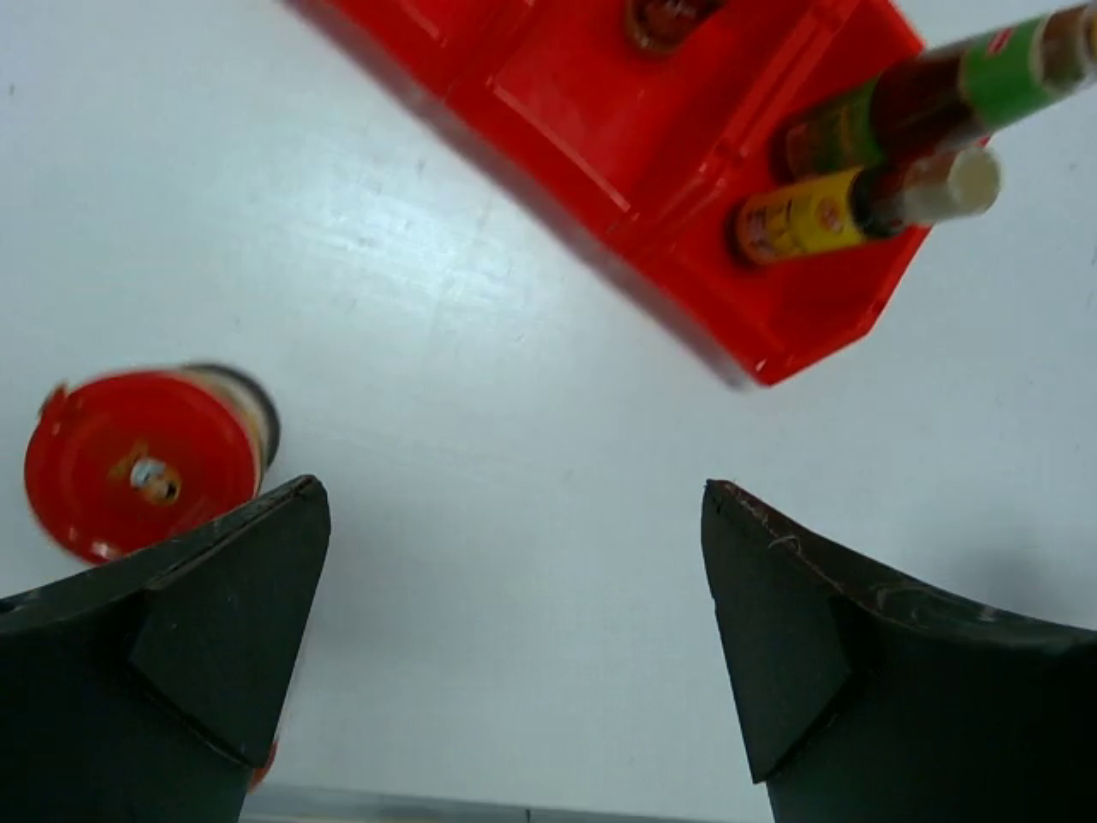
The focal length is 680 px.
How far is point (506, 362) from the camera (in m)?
0.379
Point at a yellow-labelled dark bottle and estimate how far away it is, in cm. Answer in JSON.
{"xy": [806, 220], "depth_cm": 34.2}
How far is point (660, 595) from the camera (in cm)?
42.3
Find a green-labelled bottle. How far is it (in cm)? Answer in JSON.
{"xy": [960, 78], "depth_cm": 29.4}
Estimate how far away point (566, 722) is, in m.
0.413
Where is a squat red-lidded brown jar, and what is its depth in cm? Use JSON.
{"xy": [146, 460], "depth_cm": 20.9}
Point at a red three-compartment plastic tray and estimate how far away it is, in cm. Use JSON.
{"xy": [583, 120], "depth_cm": 37.7}
